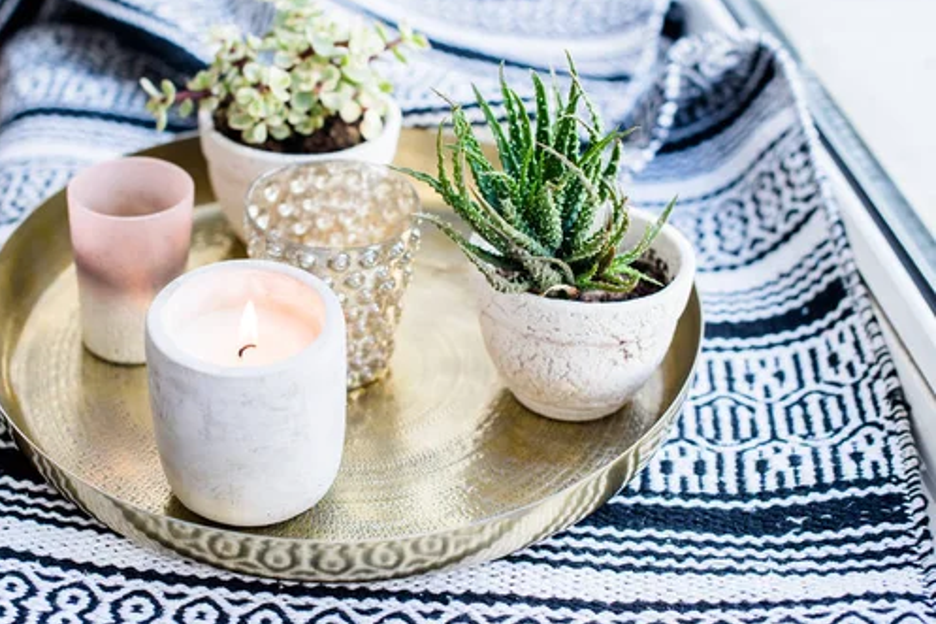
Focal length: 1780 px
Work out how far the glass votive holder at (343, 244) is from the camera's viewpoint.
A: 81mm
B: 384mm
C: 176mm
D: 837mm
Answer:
D
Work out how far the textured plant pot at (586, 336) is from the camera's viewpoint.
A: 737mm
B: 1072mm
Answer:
A
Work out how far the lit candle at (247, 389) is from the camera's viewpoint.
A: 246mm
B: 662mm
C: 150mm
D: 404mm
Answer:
B
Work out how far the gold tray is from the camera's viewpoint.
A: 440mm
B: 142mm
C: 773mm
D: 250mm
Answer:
C
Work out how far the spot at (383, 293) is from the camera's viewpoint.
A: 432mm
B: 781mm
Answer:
B
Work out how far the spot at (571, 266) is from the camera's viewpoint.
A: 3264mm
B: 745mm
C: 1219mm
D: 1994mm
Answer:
B
